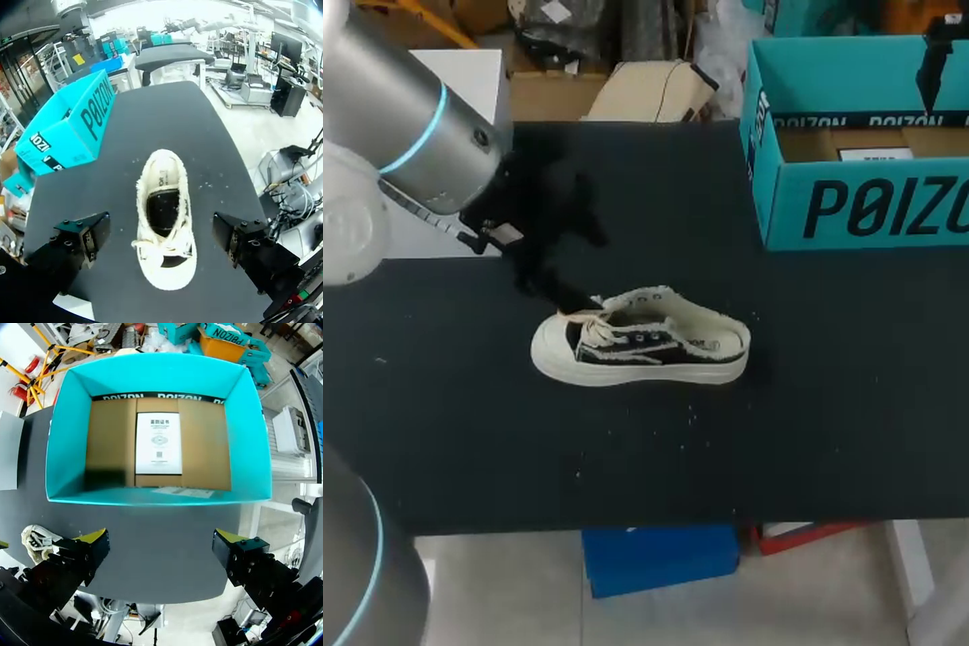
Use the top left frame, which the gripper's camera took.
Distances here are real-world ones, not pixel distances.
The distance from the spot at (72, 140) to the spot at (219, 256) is 41.2 centimetres.
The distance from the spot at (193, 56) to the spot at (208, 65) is 194.7 centimetres.
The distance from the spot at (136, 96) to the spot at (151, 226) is 53.3 centimetres.
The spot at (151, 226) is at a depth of 20.7 centimetres.
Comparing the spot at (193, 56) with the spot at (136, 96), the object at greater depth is the spot at (193, 56).
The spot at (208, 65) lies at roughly 239.2 centimetres from the camera.
